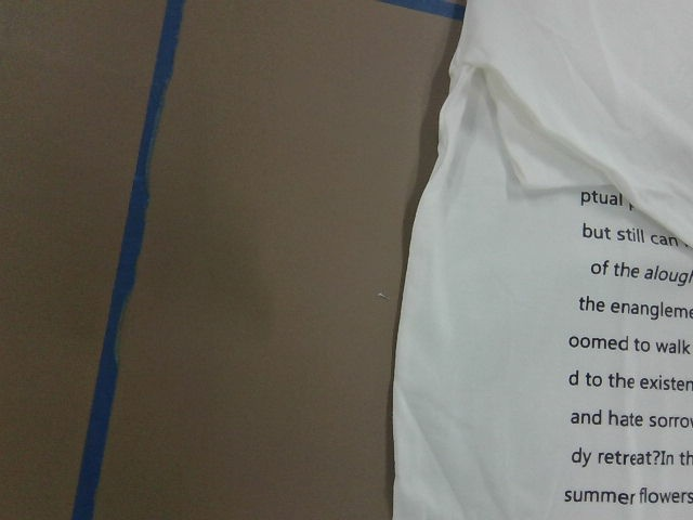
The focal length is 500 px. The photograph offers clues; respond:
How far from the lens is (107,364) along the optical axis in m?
0.26

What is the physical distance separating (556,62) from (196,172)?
0.757ft

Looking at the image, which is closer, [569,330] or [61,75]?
[61,75]

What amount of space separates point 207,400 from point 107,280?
3.25 inches

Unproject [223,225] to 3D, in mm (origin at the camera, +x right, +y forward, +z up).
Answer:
(-68, 278, 21)

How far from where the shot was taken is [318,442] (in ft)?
0.90

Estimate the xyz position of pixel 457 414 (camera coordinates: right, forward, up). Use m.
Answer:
(0.063, 0.287, -0.086)

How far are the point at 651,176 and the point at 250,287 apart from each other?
10.23 inches

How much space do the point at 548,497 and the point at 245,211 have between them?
0.24 meters

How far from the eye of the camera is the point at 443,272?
0.29 meters

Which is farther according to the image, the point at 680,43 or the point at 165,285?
the point at 680,43

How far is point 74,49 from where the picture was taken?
0.27 m

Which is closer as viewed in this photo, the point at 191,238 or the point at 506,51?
the point at 191,238

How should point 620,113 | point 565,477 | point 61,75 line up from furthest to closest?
point 620,113 → point 565,477 → point 61,75

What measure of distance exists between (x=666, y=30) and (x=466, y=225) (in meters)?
0.20

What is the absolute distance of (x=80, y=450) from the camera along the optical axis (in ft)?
0.84

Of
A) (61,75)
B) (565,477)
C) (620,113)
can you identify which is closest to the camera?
(61,75)

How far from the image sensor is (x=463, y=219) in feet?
0.98

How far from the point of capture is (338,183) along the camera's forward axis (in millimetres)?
290

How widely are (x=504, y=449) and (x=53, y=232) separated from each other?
274mm

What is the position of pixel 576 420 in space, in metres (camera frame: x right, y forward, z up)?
(0.135, 0.296, -0.093)

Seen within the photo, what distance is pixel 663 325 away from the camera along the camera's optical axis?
31.2 cm

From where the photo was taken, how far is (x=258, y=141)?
0.934 ft
